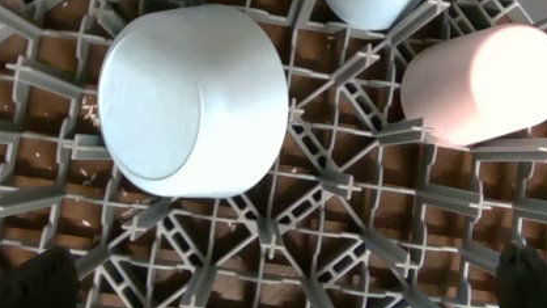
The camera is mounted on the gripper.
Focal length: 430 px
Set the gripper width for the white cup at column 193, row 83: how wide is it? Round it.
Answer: 11 centimeters
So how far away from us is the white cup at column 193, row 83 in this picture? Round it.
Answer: 21 centimeters
